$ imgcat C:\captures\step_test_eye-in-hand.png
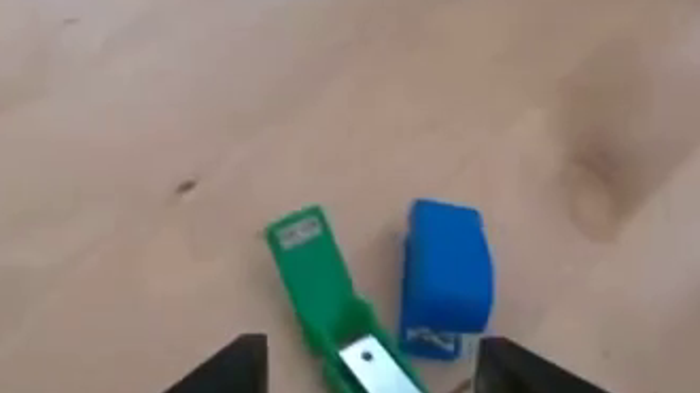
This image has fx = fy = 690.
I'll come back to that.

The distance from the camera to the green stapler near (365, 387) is 15.5 centimeters.
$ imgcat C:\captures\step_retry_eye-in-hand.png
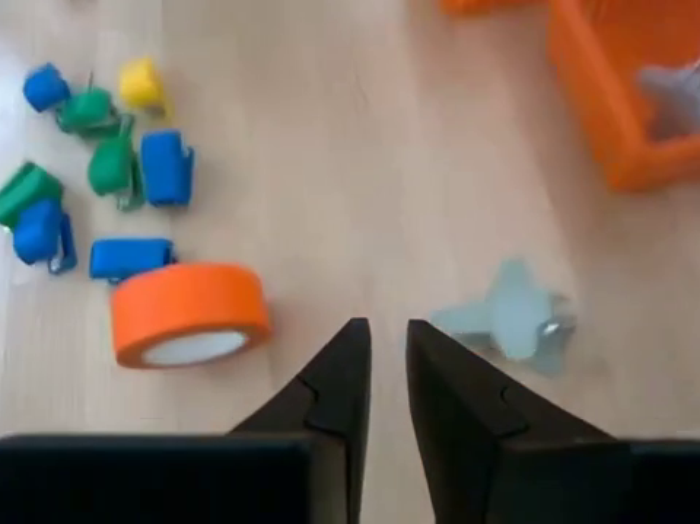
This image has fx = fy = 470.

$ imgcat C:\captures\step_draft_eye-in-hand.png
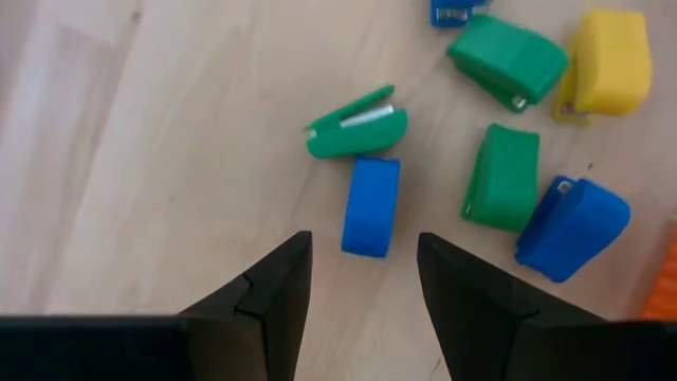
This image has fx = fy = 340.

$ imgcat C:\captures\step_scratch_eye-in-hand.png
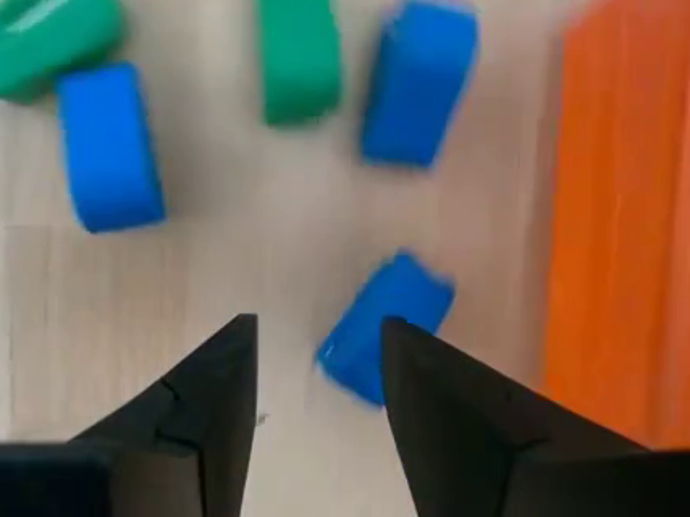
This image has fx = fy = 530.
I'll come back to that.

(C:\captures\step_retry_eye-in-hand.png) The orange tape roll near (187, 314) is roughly 5.8 centimeters across.
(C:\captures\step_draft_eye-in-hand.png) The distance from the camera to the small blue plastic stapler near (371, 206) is 12.6 centimeters.
